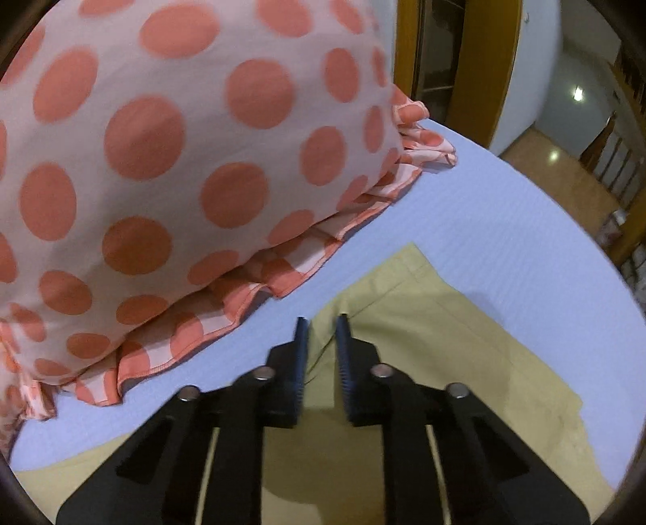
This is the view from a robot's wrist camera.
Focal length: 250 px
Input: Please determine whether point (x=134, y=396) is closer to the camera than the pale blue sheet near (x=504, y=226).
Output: yes
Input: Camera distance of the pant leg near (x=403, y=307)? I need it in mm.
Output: 106 mm
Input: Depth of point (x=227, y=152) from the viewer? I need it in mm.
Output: 70 mm
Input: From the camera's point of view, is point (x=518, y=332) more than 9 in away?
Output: no
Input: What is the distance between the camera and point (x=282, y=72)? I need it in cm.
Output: 6.6 cm
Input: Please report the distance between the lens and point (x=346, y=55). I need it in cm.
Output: 7.7 cm
